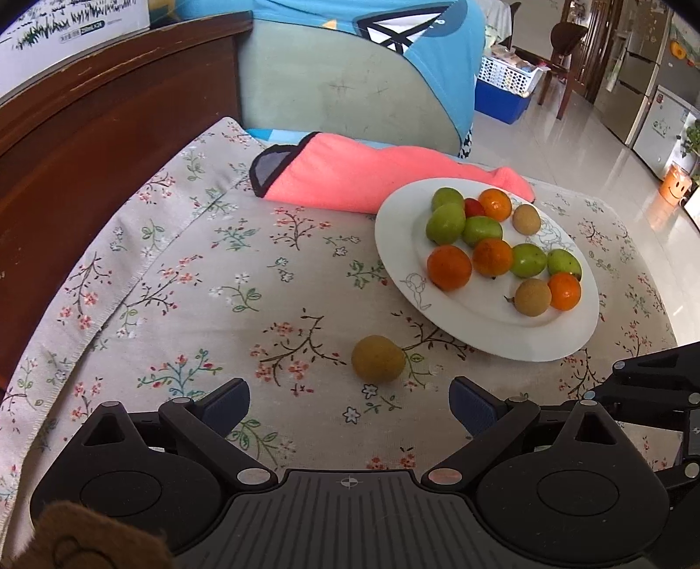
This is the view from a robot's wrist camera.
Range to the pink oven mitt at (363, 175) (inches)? Looks like 11.2 inches.
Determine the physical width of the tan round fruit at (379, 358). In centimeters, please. Looks like 3.0 centimeters.
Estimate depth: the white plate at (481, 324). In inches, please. The white plate at (481, 324) sits about 8.0 inches away.
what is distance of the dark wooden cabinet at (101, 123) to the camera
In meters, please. The dark wooden cabinet at (101, 123) sits about 0.175 meters away.
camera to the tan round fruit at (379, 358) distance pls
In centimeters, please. 17.5 centimeters from the camera.
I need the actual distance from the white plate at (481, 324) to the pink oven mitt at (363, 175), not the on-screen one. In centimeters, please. I'd say 17.2 centimeters.
